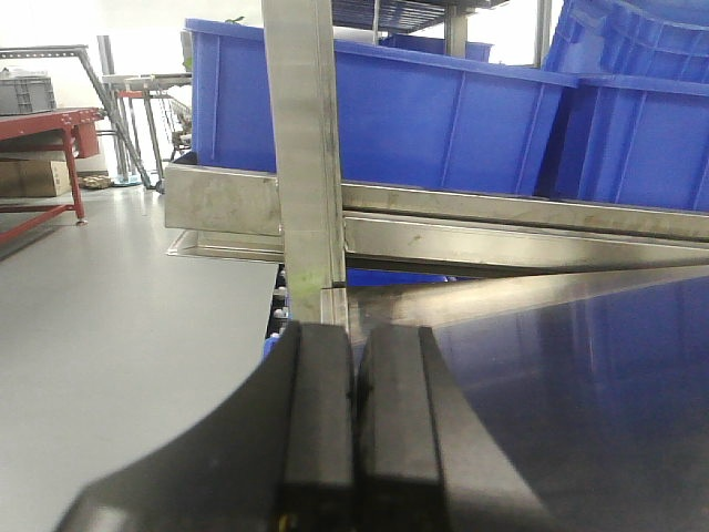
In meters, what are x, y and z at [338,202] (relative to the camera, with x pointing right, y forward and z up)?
(-0.006, 0.546, 0.040)

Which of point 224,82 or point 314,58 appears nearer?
point 314,58

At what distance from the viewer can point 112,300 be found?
2.193 meters

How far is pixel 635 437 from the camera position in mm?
319

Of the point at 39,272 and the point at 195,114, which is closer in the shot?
the point at 195,114

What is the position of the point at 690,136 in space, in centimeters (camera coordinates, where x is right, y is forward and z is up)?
(39.4, 63.1, 12.0)

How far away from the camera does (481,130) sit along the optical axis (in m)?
0.673

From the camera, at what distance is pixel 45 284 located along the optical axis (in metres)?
2.426

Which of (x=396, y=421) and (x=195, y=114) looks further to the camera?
(x=195, y=114)

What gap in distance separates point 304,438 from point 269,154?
23.10 inches

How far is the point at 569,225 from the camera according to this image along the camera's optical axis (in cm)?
62.2

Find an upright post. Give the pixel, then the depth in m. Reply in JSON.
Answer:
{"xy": [305, 166], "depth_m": 0.532}

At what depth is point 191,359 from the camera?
170.2 centimetres

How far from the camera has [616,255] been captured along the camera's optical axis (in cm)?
59.9

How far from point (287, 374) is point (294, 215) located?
457mm

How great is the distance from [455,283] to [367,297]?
99 mm

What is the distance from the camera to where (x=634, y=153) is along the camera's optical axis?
2.090 feet

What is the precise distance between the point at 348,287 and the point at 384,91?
0.239 metres
